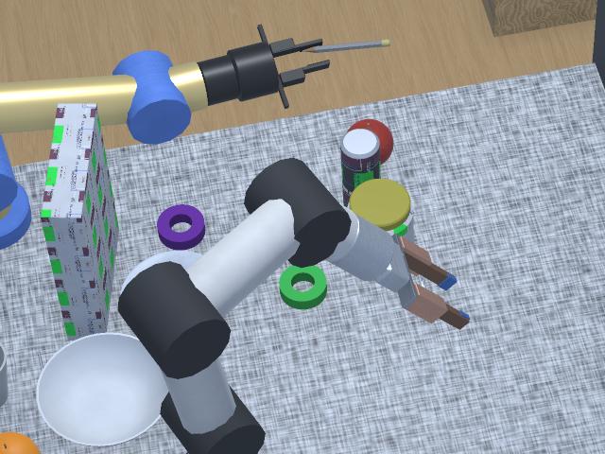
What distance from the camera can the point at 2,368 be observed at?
2894 millimetres

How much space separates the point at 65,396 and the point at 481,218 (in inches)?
24.67

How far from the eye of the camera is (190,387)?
2.60m

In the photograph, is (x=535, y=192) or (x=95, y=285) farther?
(x=535, y=192)

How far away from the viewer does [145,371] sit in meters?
2.96

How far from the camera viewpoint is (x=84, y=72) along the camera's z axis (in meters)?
4.34

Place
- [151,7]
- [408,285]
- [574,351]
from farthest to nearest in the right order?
1. [151,7]
2. [574,351]
3. [408,285]

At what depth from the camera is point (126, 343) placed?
116.91 inches

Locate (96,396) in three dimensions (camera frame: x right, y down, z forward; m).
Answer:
(-0.270, 0.223, 2.958)

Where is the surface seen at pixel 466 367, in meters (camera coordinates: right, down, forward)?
(0.216, 0.185, 2.965)

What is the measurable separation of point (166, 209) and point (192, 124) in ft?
3.72

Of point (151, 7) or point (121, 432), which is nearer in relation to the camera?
point (121, 432)

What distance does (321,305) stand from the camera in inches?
119.56

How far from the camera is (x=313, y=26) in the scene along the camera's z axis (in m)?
4.39

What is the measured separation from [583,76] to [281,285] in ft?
1.89

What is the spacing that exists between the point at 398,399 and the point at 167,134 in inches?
18.87

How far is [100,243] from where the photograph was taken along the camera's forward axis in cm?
296.6
